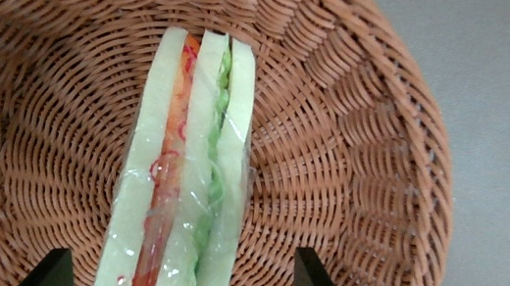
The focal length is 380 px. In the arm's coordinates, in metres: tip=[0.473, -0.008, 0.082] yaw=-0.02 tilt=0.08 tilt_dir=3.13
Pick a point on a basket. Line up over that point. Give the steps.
Basket: pixel (328, 88)
Spot straight below the gripper: (203, 254)
Offset right in the image ≈ 0.060 m
Offset up in the image ≈ 0.067 m
Image right, in the arm's axes = (cos(yaw), sin(yaw)) = (cos(-0.02), sin(-0.02)) = (1.000, -0.020)
Image up, in the arm's axes = (-sin(yaw), cos(yaw)) = (0.020, 1.000)
Move = offset right × image right + offset up × image up = 0.060 × (1.000, -0.020) + 0.067 × (0.020, 1.000) = (0.061, 0.066) m
New position = tip + move = (0.473, -0.008) + (0.061, 0.066) = (0.534, 0.058) m
Length of the move = √(0.061² + 0.066²) = 0.090 m
Lined up before the move (within 0.02 m)? 0.090 ≥ 0.02, so no
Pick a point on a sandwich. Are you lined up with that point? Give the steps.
Sandwich: pixel (182, 216)
Spot straight below the gripper: (203, 254)
Offset right in the image ≈ -0.004 m
Offset up in the image ≈ 0.025 m
Image right, in the arm's axes = (cos(yaw), sin(yaw)) = (cos(-0.02), sin(-0.02)) = (1.000, -0.020)
Image up, in the arm's axes = (-sin(yaw), cos(yaw)) = (0.020, 1.000)
Move = offset right × image right + offset up × image up = -0.004 × (1.000, -0.020) + 0.025 × (0.020, 1.000) = (-0.004, 0.025) m
New position = tip + move = (0.473, -0.008) + (-0.004, 0.025) = (0.469, 0.017) m
Length of the move = √((-0.004)² + 0.025²) = 0.025 m
Lined up (within 0.02 m)? 0.025 ≥ 0.02, so no
